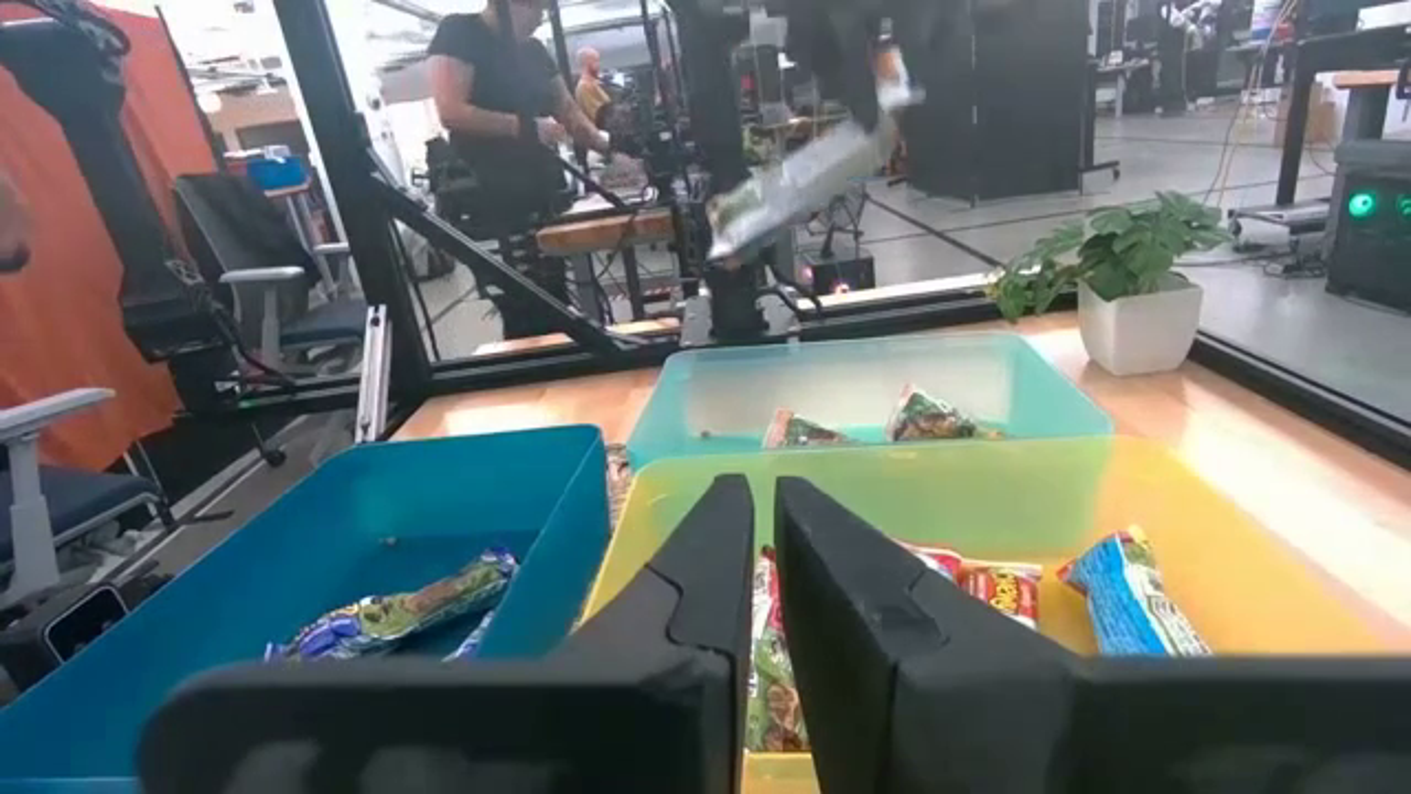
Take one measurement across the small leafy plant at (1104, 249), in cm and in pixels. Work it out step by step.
Physical size ≈ 6.8 cm
Edges: (1094, 210), (1118, 297)
Apparent size = √((1118 − 1094)² + (297 − 210)²) = 90 px
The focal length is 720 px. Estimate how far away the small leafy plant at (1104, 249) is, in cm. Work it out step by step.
Depth = focal length × physical size / apparent size = 720 × 6.8 / 90 = 54.4 cm
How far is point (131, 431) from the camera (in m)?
2.09
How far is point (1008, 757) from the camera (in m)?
0.04
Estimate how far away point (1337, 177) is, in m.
2.67
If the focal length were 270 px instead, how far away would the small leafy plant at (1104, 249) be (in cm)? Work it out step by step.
Depth = focal length × physical size / apparent size = 270 × 6.8 / 90 = 20.4 cm
